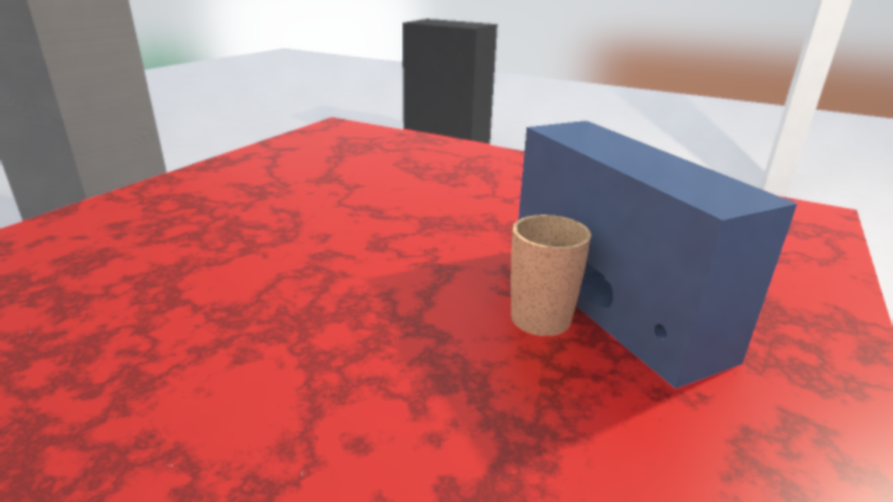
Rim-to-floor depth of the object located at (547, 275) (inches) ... 2.8
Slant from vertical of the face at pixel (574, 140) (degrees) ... 89
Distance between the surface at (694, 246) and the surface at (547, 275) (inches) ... 4.0
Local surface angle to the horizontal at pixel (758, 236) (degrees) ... 90
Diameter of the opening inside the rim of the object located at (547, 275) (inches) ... 2.1
